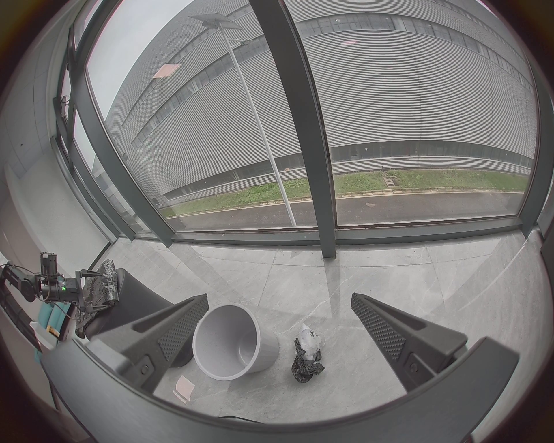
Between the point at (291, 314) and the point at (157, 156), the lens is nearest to the point at (291, 314).
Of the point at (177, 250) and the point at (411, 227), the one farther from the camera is the point at (177, 250).
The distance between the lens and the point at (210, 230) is 1131 mm.
